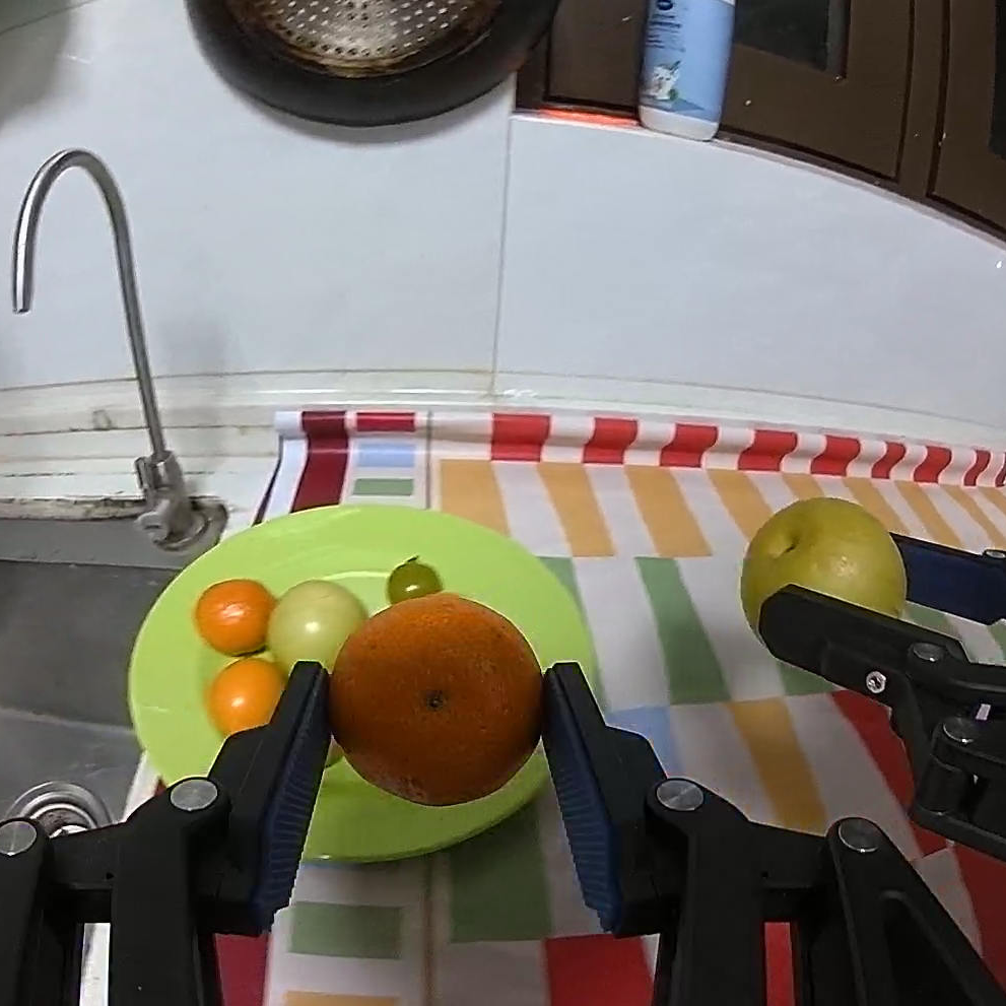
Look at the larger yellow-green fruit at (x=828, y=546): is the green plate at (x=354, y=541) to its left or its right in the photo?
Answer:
Left
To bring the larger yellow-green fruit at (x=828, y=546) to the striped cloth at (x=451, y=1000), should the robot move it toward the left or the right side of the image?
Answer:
Left
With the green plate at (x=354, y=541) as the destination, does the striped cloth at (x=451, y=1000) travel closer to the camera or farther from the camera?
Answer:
Farther
